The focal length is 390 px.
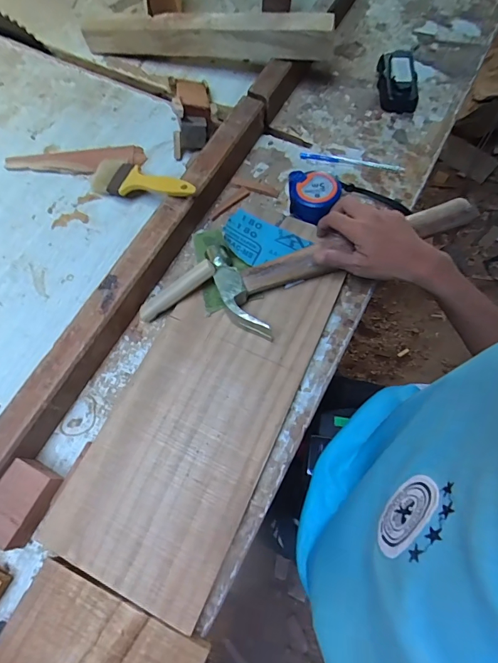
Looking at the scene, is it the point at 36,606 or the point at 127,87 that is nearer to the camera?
the point at 36,606

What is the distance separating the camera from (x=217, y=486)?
14.72 inches

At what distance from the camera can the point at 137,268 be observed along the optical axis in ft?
1.424

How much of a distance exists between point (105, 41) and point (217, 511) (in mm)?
702

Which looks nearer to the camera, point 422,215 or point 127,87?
point 422,215

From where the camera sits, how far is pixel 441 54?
2.048ft

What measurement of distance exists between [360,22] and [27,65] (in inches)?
21.60

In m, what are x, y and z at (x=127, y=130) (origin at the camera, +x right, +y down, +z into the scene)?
(-0.176, -0.290, 0.566)

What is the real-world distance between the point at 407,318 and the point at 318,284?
93.6 cm

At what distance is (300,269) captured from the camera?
1.418 feet

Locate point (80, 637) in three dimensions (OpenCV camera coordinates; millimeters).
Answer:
(-141, 257, 329)

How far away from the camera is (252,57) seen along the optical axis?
58.0cm

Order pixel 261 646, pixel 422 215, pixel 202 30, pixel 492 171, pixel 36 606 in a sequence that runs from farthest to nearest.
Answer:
pixel 492 171
pixel 261 646
pixel 202 30
pixel 422 215
pixel 36 606

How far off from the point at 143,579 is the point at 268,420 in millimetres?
179

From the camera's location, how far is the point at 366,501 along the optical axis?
342 millimetres

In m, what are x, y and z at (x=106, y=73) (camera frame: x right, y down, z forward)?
(-0.227, -0.414, 0.627)

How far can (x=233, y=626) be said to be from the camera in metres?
0.965

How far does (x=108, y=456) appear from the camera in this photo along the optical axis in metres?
0.387

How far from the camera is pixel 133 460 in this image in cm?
38.5

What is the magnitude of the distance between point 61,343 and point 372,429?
343 millimetres

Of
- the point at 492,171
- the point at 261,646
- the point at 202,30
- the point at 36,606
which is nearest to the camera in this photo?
the point at 36,606

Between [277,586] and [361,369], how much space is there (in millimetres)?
639
